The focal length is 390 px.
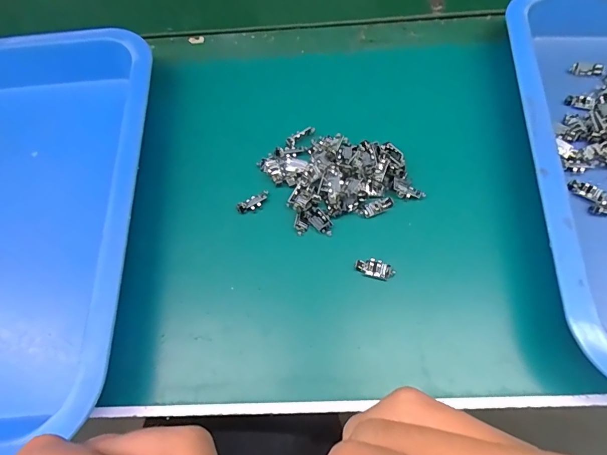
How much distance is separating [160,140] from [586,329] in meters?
0.315

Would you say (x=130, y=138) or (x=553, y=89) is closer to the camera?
(x=130, y=138)

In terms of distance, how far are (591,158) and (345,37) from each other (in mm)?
240

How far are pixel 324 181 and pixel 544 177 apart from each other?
0.149m

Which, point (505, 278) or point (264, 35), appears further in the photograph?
point (264, 35)

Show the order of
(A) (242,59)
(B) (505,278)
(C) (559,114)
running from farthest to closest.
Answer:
(A) (242,59) > (C) (559,114) > (B) (505,278)

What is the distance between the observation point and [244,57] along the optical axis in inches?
14.63

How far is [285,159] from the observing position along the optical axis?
12.42 inches

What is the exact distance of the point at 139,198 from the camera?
28.2 centimetres

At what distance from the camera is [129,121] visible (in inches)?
12.15

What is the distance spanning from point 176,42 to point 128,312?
0.916ft

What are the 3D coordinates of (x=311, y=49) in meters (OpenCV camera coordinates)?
(0.008, -0.173, 0.384)

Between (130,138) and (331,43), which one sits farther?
(331,43)

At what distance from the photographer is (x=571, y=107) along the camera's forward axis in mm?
326

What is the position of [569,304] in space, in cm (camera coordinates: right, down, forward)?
(15.1, 4.4, 22.4)

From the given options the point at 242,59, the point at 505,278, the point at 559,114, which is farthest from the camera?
the point at 242,59

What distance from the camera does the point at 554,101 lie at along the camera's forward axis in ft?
1.087

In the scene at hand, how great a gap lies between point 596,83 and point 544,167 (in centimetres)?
13.8

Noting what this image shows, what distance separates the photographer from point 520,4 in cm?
33.5

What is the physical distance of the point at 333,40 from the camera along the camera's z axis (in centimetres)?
38.8

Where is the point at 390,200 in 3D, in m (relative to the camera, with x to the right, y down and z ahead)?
(0.065, -0.020, 0.296)

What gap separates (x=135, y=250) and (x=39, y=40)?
26.3 cm

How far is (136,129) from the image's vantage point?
0.304m
